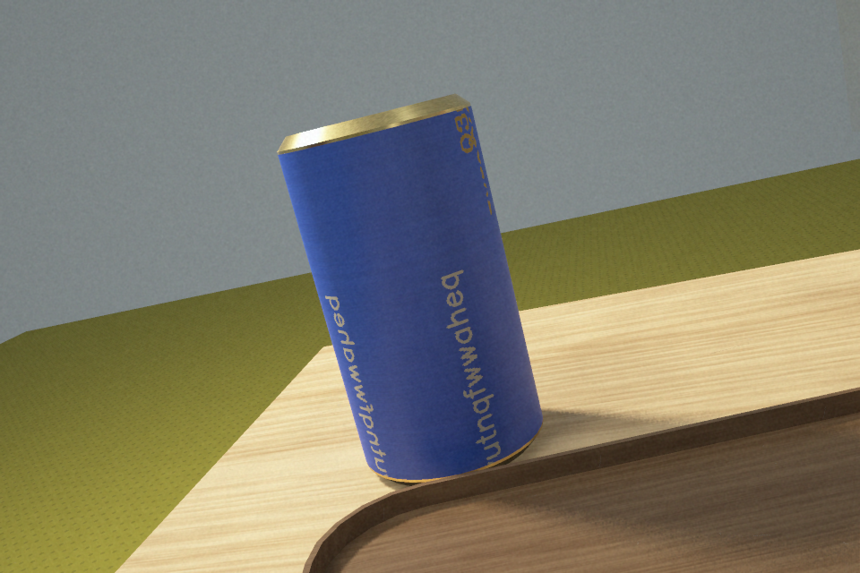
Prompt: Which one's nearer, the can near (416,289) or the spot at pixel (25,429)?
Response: The can near (416,289)

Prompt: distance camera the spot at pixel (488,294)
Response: 0.25 m

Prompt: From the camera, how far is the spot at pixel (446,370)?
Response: 0.25 m

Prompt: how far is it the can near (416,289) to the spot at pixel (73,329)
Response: 5.58 m

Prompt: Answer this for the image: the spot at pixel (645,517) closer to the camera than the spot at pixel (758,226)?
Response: Yes

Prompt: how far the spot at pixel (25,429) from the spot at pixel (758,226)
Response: 3.21 m

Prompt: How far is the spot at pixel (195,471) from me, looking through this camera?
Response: 2.33 m

